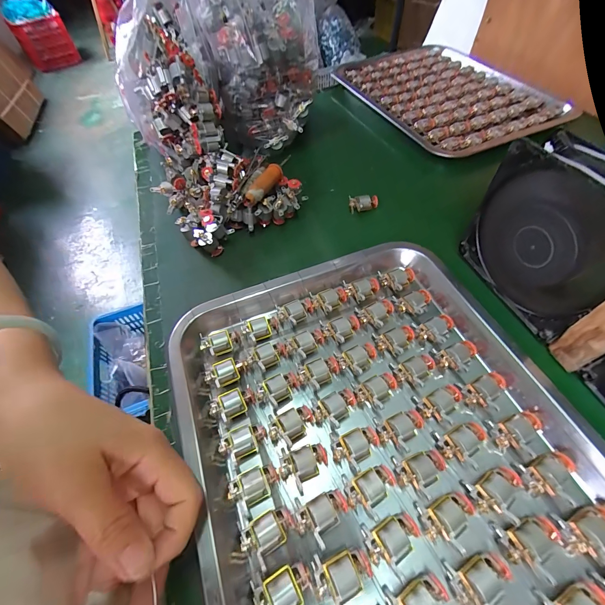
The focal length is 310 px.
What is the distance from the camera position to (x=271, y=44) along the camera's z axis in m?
0.339

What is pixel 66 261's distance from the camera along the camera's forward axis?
1.527 meters

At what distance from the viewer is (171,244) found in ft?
1.183

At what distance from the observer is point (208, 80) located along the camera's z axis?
0.372m

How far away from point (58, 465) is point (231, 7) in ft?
1.473

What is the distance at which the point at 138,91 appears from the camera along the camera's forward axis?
0.357 m

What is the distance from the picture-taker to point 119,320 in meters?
0.997

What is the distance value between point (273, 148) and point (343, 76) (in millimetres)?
267

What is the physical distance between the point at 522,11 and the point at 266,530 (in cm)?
80.1

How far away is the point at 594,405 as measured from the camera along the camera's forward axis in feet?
0.786

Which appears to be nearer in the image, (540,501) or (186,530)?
(186,530)

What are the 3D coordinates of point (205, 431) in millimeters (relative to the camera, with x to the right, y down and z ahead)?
(-74, 97, 235)

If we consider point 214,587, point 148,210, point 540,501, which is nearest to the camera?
point 214,587

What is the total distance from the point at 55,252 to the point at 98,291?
18.58 inches

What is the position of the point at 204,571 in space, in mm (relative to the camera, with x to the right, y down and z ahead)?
(-60, 165, 190)

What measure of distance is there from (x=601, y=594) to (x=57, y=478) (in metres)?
0.284

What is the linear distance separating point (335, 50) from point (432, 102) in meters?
1.793

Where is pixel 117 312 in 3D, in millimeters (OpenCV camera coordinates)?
(-580, 33, 975)

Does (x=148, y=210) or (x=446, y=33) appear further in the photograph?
(x=446, y=33)

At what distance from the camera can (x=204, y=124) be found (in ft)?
1.135

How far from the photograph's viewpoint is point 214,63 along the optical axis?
39.4cm

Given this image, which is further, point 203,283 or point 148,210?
point 148,210

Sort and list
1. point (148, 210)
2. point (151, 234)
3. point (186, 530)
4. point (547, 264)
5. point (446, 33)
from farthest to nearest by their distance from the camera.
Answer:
point (446, 33) → point (148, 210) → point (151, 234) → point (547, 264) → point (186, 530)
